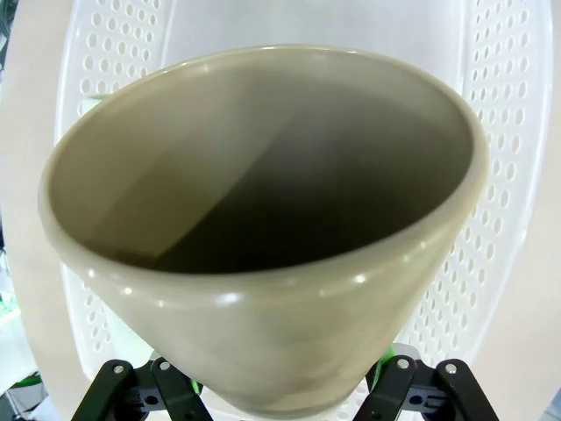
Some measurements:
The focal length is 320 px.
Input: How far is it from the surface at <73, 251> over to the surface at <469, 341> in mm?
Output: 151
Input: How far is it from the surface at <289, 390> over to the surface at <93, 155> in mm?
Output: 89
Input: How far is it from the surface at <181, 384> over to the surface at <259, 80> in mm?
Output: 110
Input: Could you estimate how far the surface at <244, 367> is from the camera in mm?
Output: 60
